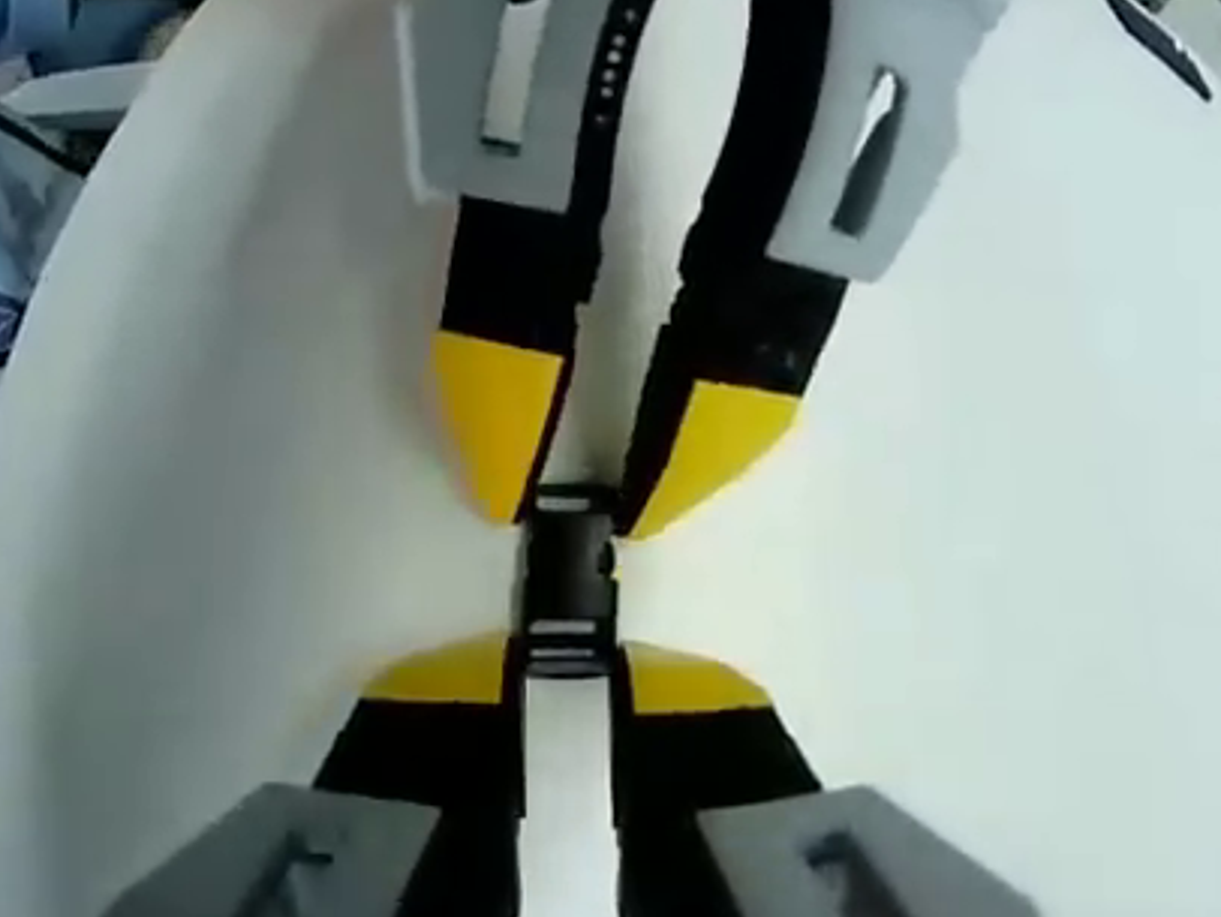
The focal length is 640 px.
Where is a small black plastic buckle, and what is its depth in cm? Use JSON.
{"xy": [569, 590], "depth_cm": 12.6}
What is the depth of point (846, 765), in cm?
12.0
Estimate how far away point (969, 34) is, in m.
0.069
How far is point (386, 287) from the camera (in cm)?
14.6
